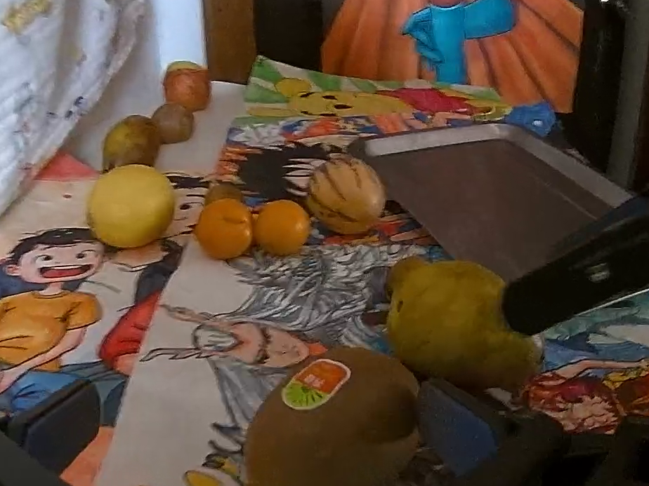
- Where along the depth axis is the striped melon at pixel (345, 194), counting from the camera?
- 32.0 cm
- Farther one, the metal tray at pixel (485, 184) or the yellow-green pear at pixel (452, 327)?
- the metal tray
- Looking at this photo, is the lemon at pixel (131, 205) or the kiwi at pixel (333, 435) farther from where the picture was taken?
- the lemon
